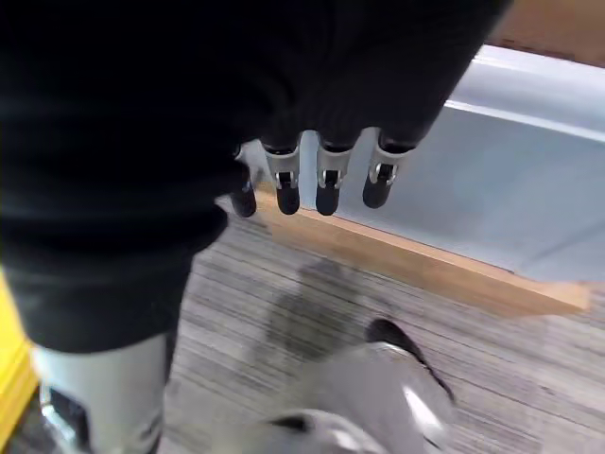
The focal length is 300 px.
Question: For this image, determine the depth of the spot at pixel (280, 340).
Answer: 56.8 cm or so.

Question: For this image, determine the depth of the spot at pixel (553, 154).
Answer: 19.4 cm or so.

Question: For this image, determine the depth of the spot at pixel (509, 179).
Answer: 23.2 cm or so.

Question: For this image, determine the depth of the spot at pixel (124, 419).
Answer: 9.1 cm or so.

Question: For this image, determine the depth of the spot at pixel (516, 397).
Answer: 47.2 cm or so.

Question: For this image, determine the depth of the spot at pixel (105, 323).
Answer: 7.1 cm or so.

